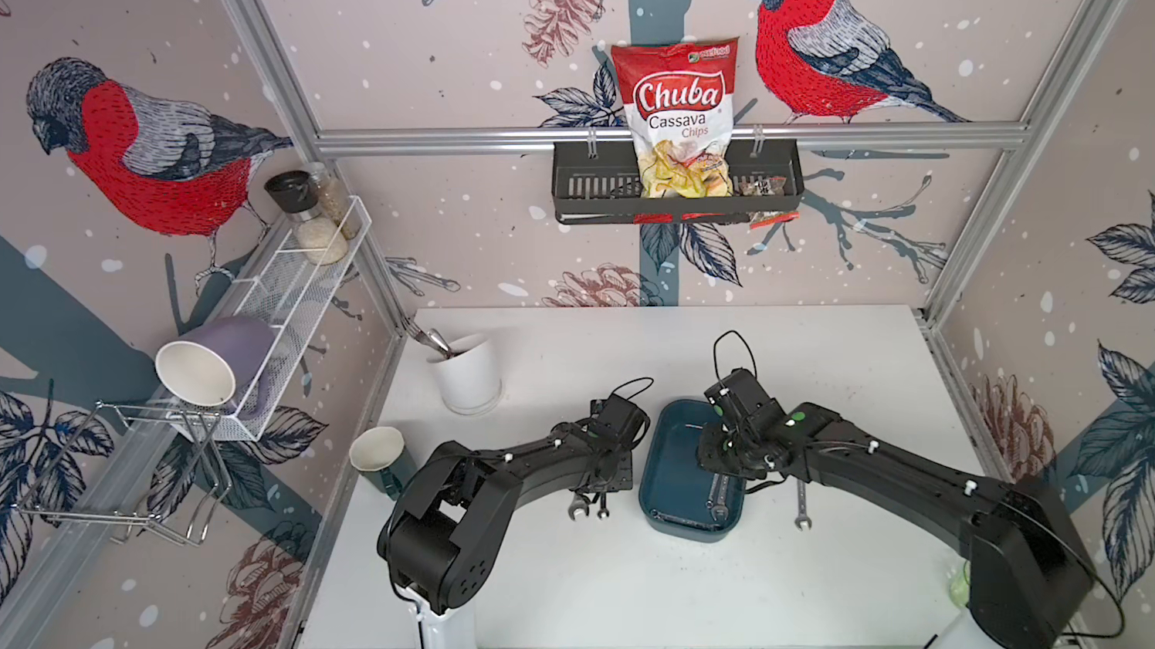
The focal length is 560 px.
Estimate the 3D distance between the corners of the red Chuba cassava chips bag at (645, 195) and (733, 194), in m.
0.141
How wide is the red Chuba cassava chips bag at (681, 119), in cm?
16.0
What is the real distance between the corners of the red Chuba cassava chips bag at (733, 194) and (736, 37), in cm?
21.9
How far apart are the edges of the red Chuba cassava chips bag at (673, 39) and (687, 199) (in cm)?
22.2
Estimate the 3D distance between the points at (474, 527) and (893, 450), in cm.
41.1
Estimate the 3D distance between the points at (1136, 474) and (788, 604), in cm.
51.4
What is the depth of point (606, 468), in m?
0.736
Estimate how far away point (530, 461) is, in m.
0.593
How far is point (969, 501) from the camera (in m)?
0.488
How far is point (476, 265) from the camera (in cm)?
118.3
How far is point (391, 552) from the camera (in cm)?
50.7
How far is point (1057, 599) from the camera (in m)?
0.460
